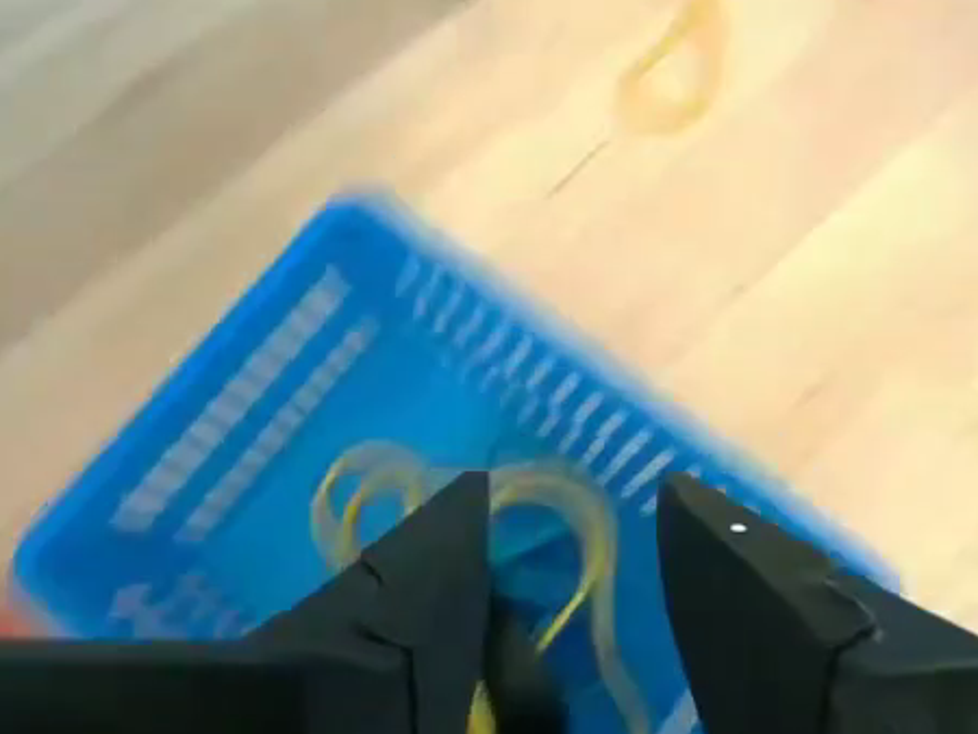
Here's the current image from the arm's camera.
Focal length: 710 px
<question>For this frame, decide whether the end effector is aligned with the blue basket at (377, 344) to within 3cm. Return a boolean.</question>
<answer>False</answer>
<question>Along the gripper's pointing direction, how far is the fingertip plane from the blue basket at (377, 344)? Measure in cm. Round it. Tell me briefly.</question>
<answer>11cm ahead.</answer>
